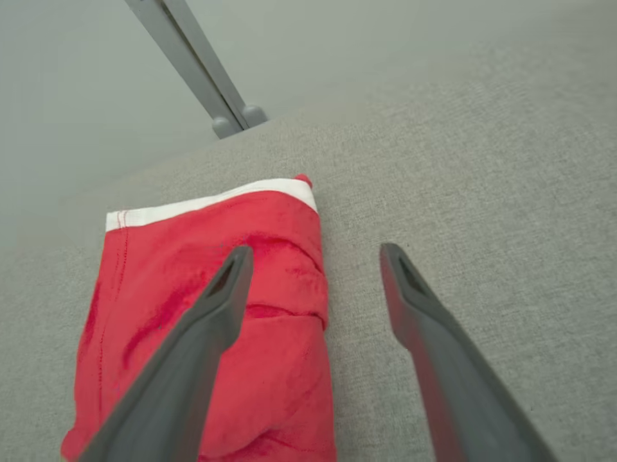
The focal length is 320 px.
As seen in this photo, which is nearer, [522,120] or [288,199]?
[288,199]

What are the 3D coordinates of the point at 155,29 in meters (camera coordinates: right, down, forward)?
(-0.246, -0.324, 0.497)

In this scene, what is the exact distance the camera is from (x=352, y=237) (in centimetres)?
21.6

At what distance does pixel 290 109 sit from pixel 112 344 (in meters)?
0.556

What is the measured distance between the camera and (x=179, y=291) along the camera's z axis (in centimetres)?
18.8

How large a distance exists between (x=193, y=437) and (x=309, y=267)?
0.121 m

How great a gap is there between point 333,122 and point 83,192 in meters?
0.726

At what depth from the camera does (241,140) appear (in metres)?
0.338

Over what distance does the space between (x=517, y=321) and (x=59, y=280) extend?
37.3 cm

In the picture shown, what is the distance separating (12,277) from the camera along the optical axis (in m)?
0.337

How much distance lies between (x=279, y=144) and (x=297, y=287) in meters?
0.176

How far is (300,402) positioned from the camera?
0.468 feet

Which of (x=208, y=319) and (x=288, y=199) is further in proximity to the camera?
(x=288, y=199)

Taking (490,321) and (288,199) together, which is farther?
(288,199)

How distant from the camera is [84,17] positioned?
0.467 meters

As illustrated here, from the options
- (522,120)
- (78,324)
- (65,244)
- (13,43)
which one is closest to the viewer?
(522,120)

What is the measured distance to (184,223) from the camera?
20.9 centimetres

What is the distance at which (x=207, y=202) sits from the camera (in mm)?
215

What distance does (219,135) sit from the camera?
659 mm

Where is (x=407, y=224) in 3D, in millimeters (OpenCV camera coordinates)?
(64, -4, 208)

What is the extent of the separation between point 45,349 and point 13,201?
738 millimetres

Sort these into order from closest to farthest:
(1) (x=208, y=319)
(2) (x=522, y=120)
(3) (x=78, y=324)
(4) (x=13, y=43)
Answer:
(1) (x=208, y=319) < (2) (x=522, y=120) < (3) (x=78, y=324) < (4) (x=13, y=43)

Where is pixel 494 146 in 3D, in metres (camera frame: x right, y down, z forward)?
(0.130, -0.059, 0.221)
